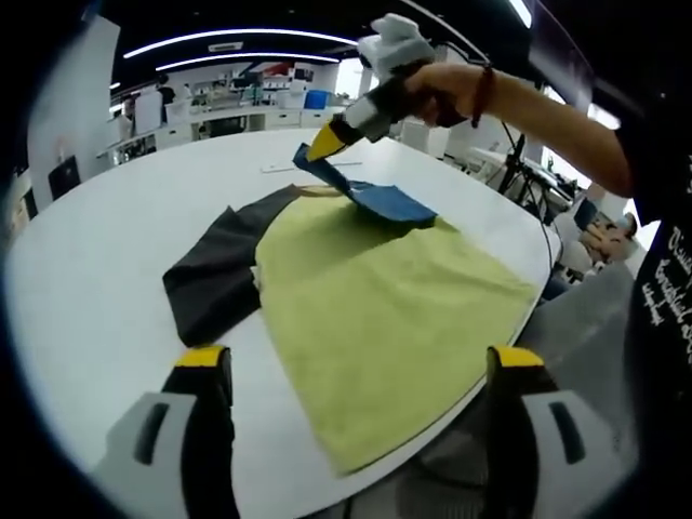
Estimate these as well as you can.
Prompt: The spot at (460, 140) and the garment at pixel (378, 314): which is further from the camera? Reply in plain English.
Response: Measured from the camera, the farther of the spot at (460, 140) and the garment at pixel (378, 314) is the spot at (460, 140).

Prompt: Which one is less deep in the scene, the blue sleeve at pixel (378, 198) or the dark grey sleeve at pixel (216, 276)? Reply in plain English.
Response: In the comparison between the blue sleeve at pixel (378, 198) and the dark grey sleeve at pixel (216, 276), the closer to the camera is the dark grey sleeve.

Prompt: Give me the depth of the spot at (493, 387). Roughly is fine. Reply in plain English.
Response: Relative to the camera, the spot at (493, 387) sits at a depth of 0.07 m.

Prompt: Which is nearer to us in this shot, the spot at (513, 320) or the spot at (187, 323)? Reply in plain English.
Response: Out of the spot at (513, 320) and the spot at (187, 323), closest to the camera is the spot at (187, 323).

Prompt: How far is it from the dark grey sleeve at pixel (216, 276) over to the blue sleeve at pixel (378, 198)? Roughly is fine. Reply in plain English.
Response: The estimated distance from the blue sleeve at pixel (378, 198) to the dark grey sleeve at pixel (216, 276) is 0.33 m.

